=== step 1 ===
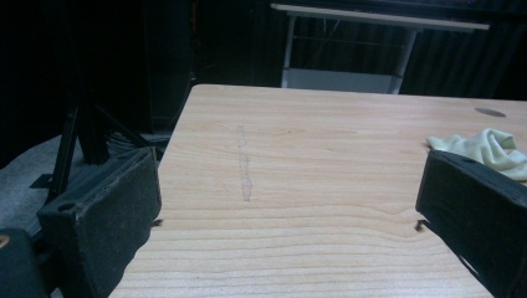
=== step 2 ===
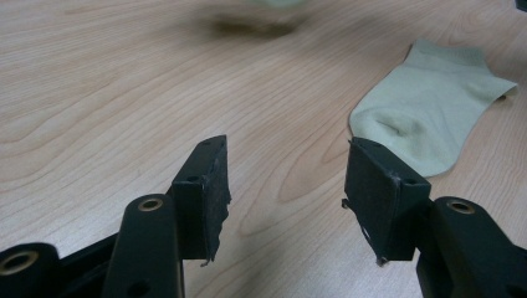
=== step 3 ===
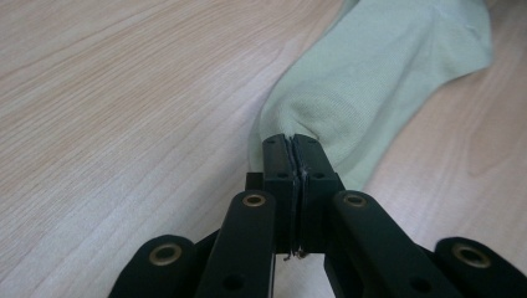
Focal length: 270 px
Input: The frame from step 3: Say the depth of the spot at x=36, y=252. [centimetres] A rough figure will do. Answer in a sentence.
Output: The z-distance from the camera to the spot at x=36, y=252 is 11cm.
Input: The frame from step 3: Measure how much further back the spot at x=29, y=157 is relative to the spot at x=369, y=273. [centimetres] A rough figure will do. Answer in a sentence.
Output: The distance from the camera to the spot at x=29, y=157 minus the distance to the spot at x=369, y=273 comes out to 8cm.
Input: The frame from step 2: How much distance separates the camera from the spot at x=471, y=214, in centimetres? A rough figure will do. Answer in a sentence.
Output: Measured from the camera, the spot at x=471, y=214 is 6cm away.
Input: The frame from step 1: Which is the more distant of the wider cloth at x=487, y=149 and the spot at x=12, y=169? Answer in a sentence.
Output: Checking the wider cloth at x=487, y=149 against the spot at x=12, y=169, the farther from the camera turns out to be the spot at x=12, y=169.
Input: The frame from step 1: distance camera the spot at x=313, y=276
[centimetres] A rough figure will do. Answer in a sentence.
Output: The image puts the spot at x=313, y=276 at a depth of 16cm.
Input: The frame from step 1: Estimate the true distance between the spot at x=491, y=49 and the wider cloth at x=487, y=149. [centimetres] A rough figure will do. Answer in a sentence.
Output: The spot at x=491, y=49 and the wider cloth at x=487, y=149 sit about 211cm from each other.
